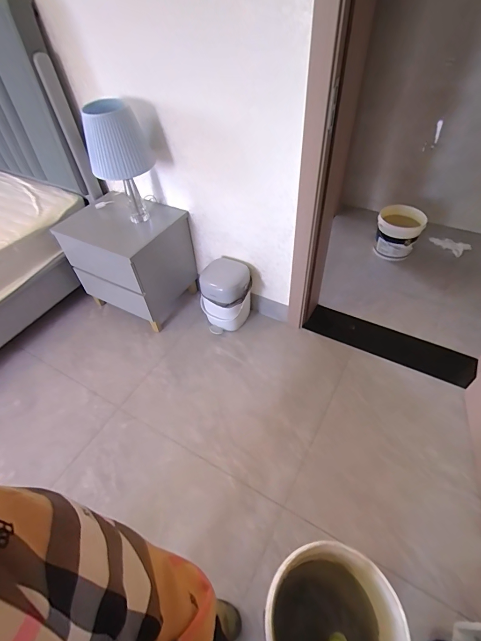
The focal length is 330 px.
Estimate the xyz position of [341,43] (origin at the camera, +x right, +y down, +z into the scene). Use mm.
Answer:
(267, -731, 863)

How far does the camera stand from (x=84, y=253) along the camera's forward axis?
1550 millimetres

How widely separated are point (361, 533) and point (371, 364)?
2.227 ft

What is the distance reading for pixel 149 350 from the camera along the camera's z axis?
1.647 m

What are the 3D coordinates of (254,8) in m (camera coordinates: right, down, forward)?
(0.037, -0.843, 0.885)

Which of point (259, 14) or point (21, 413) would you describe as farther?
point (21, 413)

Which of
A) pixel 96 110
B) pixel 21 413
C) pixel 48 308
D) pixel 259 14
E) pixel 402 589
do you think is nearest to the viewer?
pixel 259 14

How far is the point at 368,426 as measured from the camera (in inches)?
52.50

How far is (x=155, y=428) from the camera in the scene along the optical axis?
1.410m

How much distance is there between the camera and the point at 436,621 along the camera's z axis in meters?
0.971

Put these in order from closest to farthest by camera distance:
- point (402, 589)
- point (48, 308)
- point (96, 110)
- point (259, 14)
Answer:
point (259, 14) → point (402, 589) → point (96, 110) → point (48, 308)

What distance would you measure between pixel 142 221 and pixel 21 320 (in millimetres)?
814

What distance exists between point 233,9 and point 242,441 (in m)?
1.454

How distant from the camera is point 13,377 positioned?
1569 millimetres

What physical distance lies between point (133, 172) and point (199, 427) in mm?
1086

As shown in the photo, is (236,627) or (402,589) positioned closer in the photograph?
(236,627)

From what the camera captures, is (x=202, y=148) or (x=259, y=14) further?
(x=202, y=148)

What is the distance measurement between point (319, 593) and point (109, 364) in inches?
49.46

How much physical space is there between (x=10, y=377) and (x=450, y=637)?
192.2 centimetres

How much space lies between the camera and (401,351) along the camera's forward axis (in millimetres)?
1574

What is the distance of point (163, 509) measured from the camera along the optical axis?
120.6cm

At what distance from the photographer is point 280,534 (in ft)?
3.690

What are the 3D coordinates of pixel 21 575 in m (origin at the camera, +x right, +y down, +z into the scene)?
(-0.117, 0.137, 0.176)
